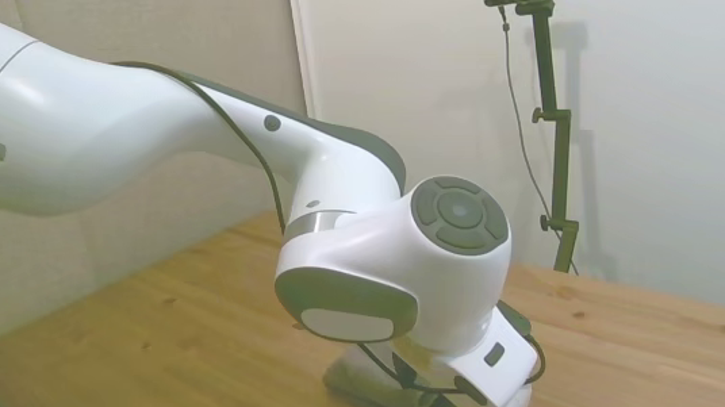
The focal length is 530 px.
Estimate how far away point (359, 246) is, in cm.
37.7
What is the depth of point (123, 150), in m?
0.344
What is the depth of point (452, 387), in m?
0.501
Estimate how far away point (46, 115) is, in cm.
31.2
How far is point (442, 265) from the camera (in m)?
0.356
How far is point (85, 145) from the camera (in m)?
0.322
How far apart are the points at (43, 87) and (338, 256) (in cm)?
21.7
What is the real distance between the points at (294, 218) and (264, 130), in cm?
7.6
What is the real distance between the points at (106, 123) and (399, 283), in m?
0.222
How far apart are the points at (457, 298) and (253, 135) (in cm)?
20.4
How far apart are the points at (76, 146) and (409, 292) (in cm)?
23.8
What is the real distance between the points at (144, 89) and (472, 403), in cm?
39.4
